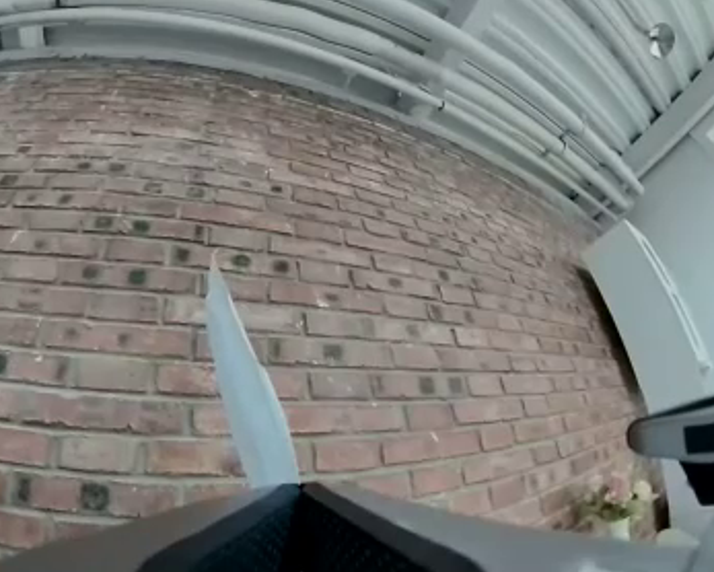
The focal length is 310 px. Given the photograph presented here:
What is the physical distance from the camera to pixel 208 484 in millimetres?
326

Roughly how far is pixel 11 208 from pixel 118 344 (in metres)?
0.400

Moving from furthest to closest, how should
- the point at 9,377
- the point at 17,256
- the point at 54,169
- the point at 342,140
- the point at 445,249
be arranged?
the point at 342,140, the point at 445,249, the point at 54,169, the point at 17,256, the point at 9,377

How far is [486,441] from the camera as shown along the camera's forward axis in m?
0.587

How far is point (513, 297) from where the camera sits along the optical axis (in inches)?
36.51

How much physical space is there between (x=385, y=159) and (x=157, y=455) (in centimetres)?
104.0

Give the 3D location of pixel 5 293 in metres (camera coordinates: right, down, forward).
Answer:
(-0.553, -0.009, 0.304)

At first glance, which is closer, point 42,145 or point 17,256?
point 17,256

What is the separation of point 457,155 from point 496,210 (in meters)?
0.356

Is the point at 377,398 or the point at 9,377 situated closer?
the point at 9,377

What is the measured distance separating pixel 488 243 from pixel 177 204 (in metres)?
0.922

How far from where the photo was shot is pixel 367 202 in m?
0.840

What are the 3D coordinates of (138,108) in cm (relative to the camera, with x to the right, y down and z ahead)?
(-57.9, -52.7, 68.8)

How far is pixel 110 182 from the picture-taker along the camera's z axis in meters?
0.514

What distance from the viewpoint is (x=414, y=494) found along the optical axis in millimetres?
454

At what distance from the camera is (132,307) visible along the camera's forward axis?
406 mm

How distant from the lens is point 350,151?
3.197ft

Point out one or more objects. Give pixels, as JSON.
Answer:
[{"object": "paper", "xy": [247, 389]}]
